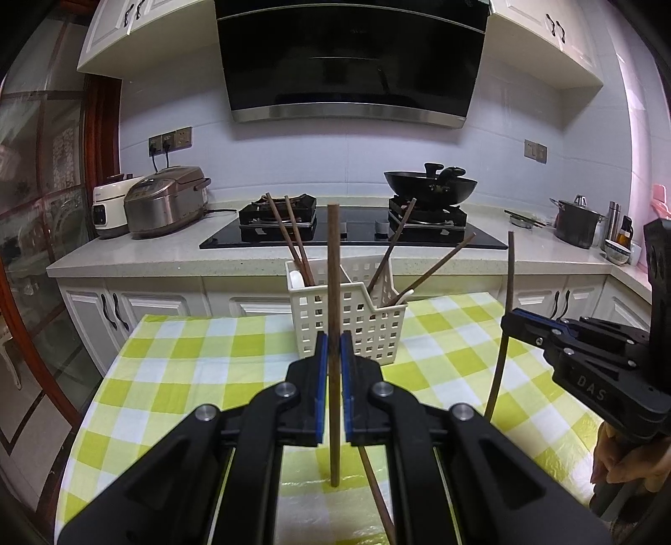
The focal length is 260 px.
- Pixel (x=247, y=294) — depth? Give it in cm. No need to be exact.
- Its depth is about 57 centimetres.
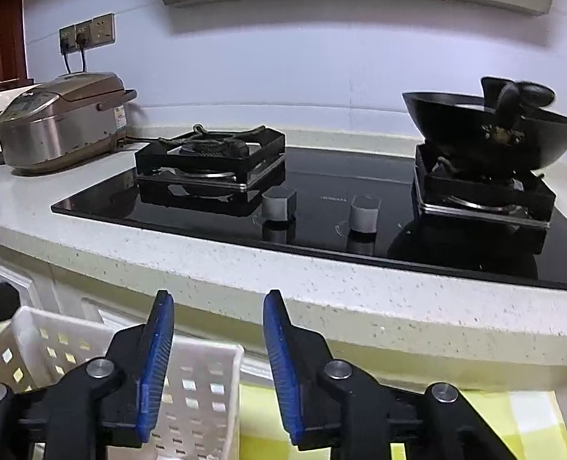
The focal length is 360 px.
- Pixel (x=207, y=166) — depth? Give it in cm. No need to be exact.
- Its depth is about 54 centimetres.
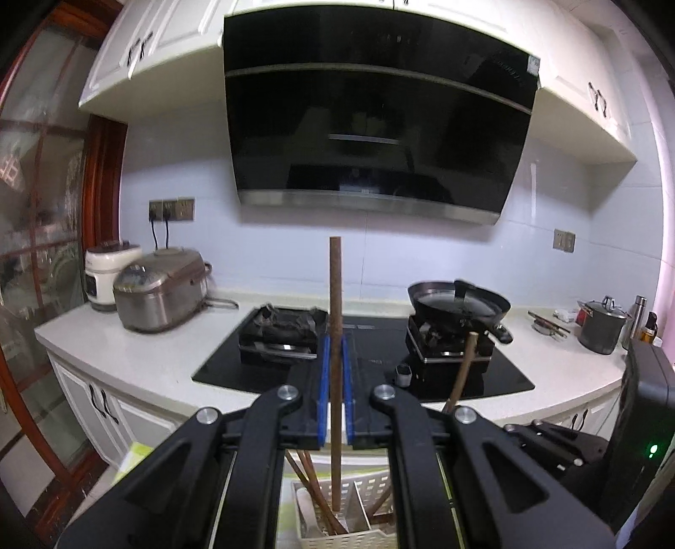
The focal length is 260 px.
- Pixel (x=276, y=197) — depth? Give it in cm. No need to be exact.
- Its depth is about 79 centimetres.
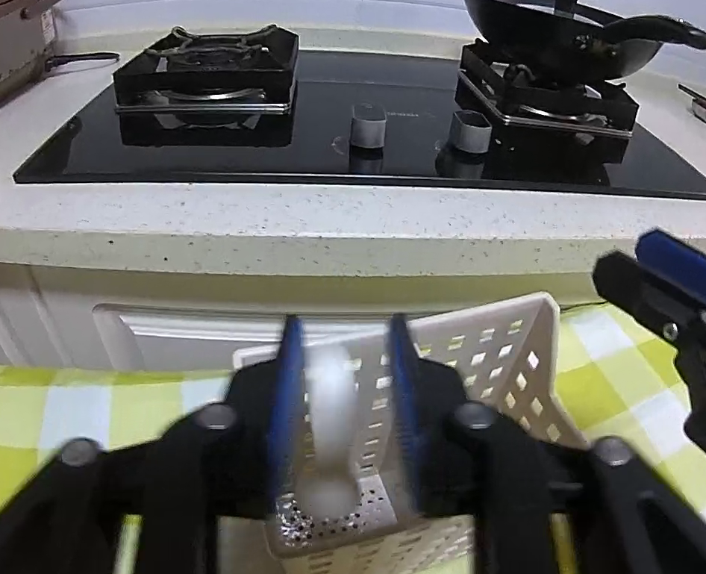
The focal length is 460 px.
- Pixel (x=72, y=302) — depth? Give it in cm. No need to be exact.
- Its depth is about 39 centimetres.
